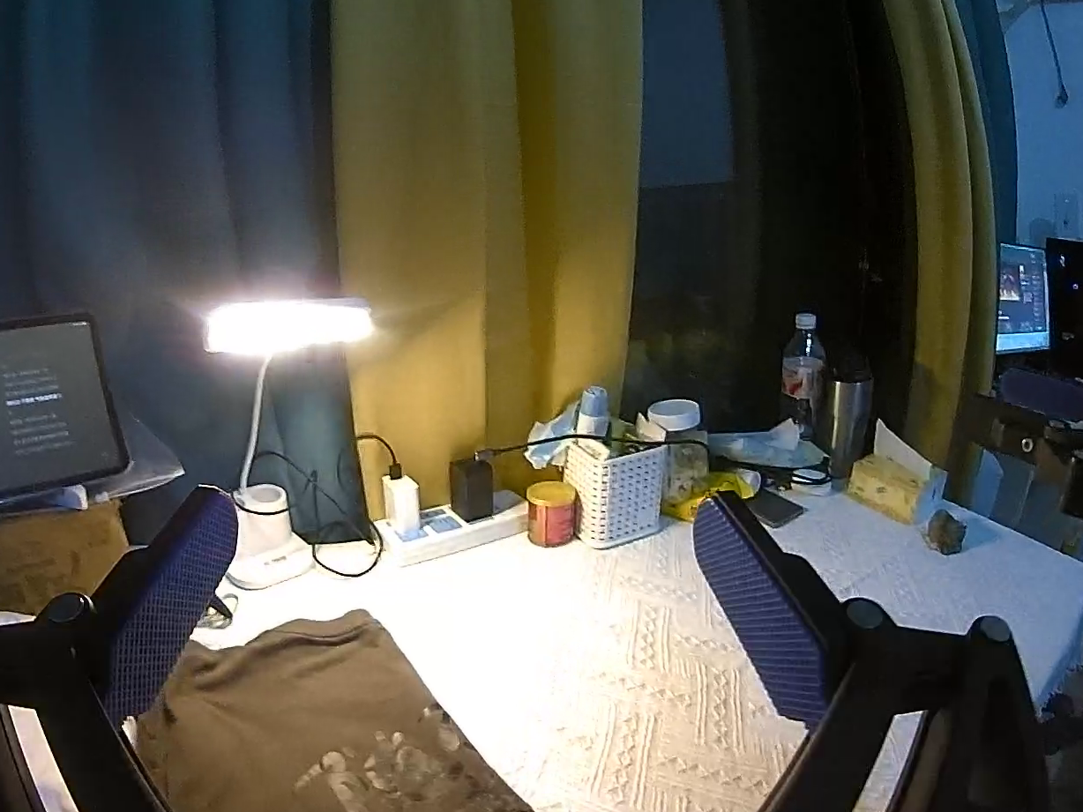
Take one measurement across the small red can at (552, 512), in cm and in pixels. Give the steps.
Physical size ~ 7.9 cm
Endpoints: (552, 480), (552, 547)
Size in pixels = 547 - 480 = 67 px
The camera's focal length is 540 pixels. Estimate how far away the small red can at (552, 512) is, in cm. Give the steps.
Depth = focal length * physical size / size in pixels = 540 * 7.9 / 67 = 63.7 cm
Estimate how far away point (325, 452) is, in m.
0.594
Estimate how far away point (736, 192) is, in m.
1.111
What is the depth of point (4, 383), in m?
0.362
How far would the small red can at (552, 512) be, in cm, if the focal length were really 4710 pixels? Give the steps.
Depth = focal length * physical size / size in pixels = 4710 * 7.9 / 67 = 555.4 cm
